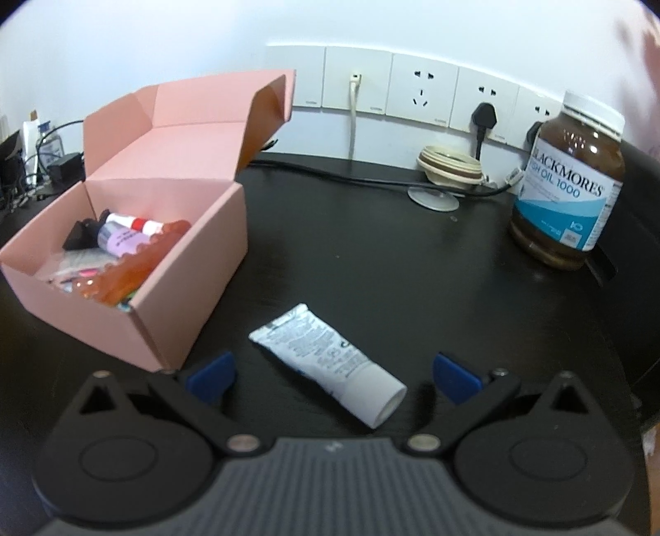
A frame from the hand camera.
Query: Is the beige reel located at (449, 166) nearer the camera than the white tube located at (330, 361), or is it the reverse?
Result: white tube
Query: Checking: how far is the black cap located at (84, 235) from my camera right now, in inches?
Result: 7.5
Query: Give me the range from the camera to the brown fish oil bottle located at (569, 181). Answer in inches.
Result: 7.4
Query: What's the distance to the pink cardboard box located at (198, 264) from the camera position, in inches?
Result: 5.9
